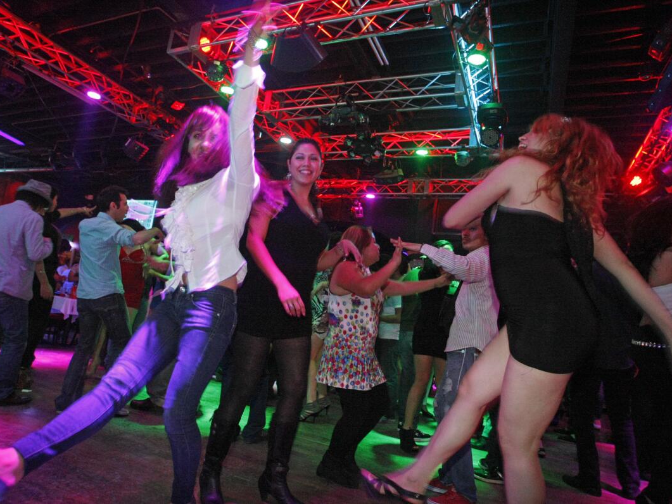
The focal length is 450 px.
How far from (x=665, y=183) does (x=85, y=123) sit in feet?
44.4

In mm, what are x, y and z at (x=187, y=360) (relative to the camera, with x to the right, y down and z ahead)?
(-533, 388, 1597)

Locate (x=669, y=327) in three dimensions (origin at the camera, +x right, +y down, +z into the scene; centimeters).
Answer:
(116, 26, 162)

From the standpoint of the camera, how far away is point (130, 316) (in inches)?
221

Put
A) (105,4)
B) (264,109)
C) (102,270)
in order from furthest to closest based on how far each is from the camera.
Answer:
(264,109) → (105,4) → (102,270)

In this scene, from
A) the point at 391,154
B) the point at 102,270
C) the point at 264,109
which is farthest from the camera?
the point at 391,154

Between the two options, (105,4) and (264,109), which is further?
(264,109)

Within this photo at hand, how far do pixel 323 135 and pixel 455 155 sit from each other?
313cm

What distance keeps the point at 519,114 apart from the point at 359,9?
193 inches

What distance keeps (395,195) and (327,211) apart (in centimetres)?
269

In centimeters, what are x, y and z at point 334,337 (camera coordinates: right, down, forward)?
(-1, 54, 285)

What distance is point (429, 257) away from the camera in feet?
8.98

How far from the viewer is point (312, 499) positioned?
2212mm

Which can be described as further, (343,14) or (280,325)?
(343,14)

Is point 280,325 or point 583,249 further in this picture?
point 280,325

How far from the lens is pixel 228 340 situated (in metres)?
1.74

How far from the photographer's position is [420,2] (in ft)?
18.7

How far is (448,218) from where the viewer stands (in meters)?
1.74

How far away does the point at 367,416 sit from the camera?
8.54ft

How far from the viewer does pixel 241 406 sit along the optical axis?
201 centimetres

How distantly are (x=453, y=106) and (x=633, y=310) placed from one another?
648 centimetres

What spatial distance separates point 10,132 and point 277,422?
49.2 ft

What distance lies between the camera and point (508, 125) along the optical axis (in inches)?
387
